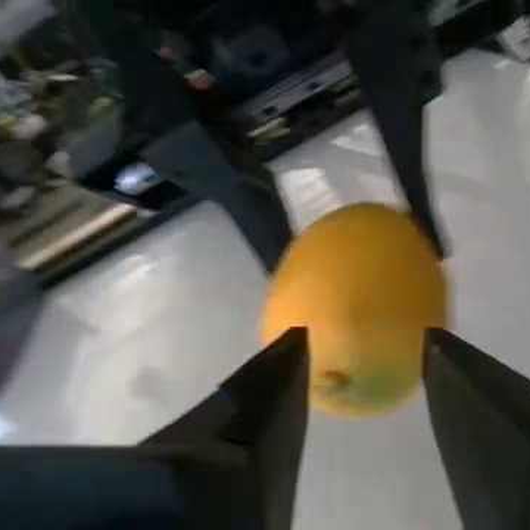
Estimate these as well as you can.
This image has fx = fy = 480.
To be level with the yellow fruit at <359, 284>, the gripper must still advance 2.0 cm.
